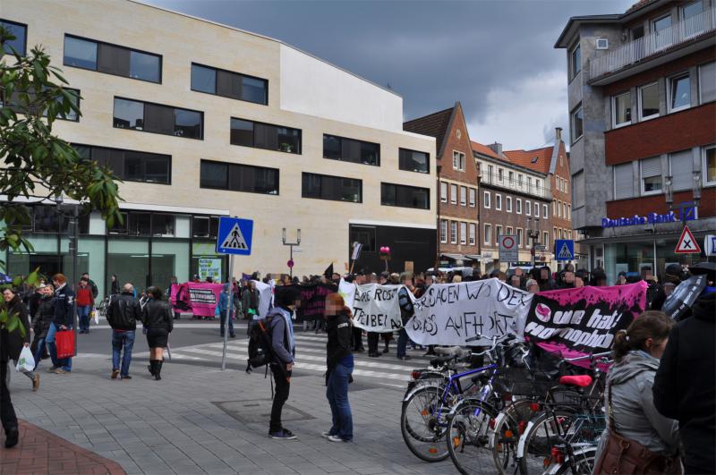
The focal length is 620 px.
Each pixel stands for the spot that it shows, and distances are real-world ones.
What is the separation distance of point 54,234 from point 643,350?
3200 centimetres

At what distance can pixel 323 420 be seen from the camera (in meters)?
8.29

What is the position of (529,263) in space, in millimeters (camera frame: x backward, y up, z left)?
(-55875, -2351, -15522)

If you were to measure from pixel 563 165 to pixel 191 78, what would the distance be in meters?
54.7

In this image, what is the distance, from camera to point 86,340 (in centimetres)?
1934

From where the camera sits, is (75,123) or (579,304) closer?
(579,304)

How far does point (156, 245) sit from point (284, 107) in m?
12.5

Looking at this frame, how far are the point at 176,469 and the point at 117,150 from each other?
3006 cm

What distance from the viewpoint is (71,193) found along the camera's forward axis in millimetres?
4668

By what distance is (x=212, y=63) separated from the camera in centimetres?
3712

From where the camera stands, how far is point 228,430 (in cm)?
757

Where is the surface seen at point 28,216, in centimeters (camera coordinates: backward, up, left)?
(-452, 16, 241)

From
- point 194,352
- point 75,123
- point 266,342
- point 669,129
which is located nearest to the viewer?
point 266,342

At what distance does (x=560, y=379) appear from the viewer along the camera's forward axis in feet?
16.8

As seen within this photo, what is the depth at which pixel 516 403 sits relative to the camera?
5.61 m

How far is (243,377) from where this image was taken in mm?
12055

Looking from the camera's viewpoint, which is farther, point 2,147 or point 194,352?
point 194,352

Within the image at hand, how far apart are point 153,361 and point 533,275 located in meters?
9.36

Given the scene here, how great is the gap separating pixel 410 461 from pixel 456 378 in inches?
39.0

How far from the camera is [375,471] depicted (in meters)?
6.04

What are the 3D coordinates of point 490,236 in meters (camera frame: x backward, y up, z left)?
(-60.53, 0.09, -13.04)

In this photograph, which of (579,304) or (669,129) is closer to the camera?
(579,304)

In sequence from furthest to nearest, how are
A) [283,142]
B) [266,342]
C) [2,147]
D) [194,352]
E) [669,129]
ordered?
[283,142] → [669,129] → [194,352] → [266,342] → [2,147]
